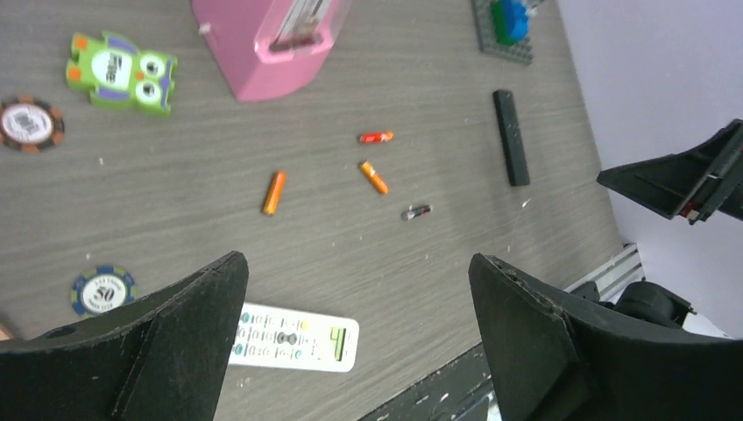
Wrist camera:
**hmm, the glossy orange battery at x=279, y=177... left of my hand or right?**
left

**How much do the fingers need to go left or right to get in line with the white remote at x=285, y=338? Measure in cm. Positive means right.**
-7.1

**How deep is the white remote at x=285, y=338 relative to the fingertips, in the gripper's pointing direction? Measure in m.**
0.044

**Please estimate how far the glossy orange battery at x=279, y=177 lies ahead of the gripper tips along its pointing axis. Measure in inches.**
6.9

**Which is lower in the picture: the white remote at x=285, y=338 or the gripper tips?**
the white remote at x=285, y=338

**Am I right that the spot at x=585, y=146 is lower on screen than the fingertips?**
no

